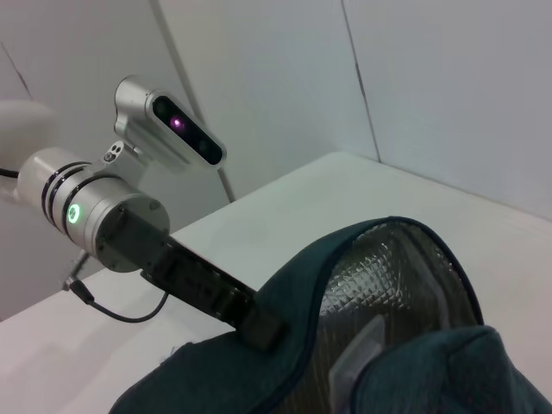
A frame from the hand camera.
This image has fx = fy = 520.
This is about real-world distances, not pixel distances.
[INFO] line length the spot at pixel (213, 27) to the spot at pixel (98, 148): 0.549 m
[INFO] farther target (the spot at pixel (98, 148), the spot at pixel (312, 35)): the spot at pixel (98, 148)
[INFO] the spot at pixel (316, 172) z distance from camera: 0.821 m
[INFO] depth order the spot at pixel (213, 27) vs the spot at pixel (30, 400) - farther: the spot at pixel (213, 27)
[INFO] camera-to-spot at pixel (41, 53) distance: 1.288 m
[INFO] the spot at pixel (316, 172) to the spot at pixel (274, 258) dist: 0.217 m
